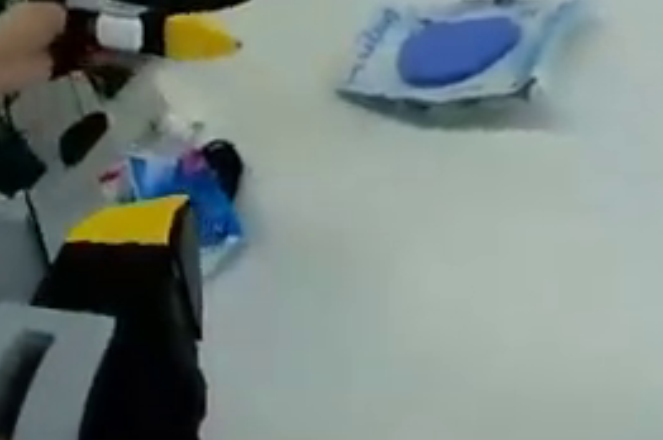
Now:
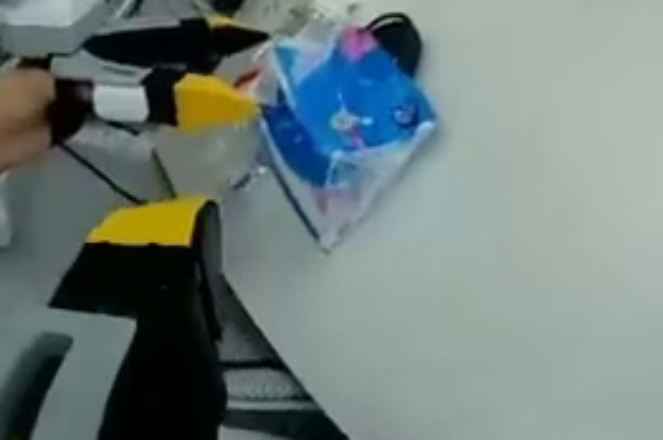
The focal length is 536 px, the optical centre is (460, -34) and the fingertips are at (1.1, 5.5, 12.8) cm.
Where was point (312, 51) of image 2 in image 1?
[159, 164]
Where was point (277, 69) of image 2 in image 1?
[130, 175]
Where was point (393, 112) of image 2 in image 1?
[213, 223]
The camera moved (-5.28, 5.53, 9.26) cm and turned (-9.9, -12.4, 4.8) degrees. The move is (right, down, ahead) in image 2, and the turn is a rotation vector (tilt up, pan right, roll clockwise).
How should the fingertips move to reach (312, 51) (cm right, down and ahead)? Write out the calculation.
Same point in image 1: (159, 164)
Lens distortion: too large to triangulate
Depth by eye ≈ 36.4 cm
Right of the camera ≈ -10.5 cm
Down from the camera ≈ 6.0 cm
From the fingertips = (right, down, depth) - fingertips = (-10.5, 6.0, 36.4) - (1.1, 5.5, 12.8) = (-11.6, 0.5, 23.6) cm
Would closing now pinch that exact spot? no
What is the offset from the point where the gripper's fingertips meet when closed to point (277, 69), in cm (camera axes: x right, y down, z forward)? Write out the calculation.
Same point in image 1: (130, 175)
Lens distortion: too large to triangulate
Depth by eye ≈ 34.6 cm
Right of the camera ≈ -12.6 cm
Down from the camera ≈ 7.0 cm
From the fingertips = (right, down, depth) - fingertips = (-12.6, 7.0, 34.6) - (1.1, 5.5, 12.8) = (-13.7, 1.5, 21.8) cm
Would closing now pinch that exact spot? no
